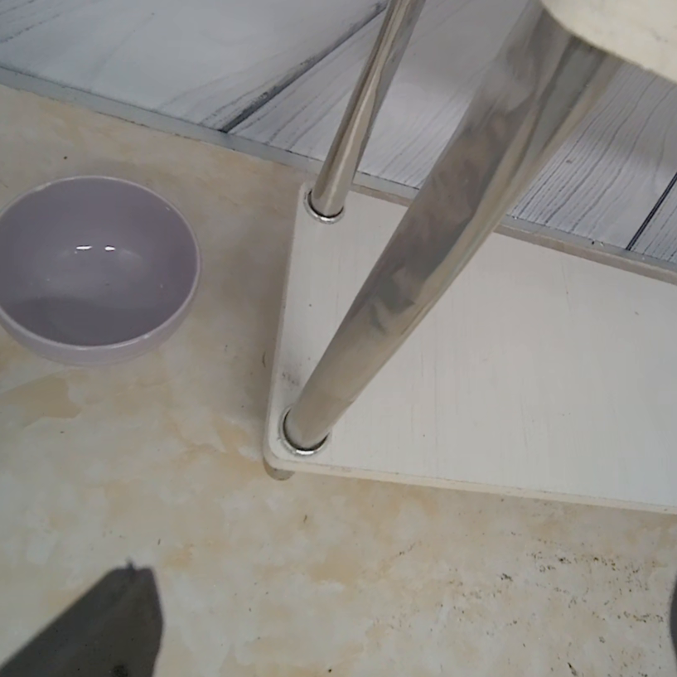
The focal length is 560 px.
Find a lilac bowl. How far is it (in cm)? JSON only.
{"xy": [90, 265], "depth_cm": 36.2}
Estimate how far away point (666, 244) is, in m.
0.659
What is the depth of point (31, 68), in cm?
44.8
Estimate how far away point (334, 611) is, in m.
0.338
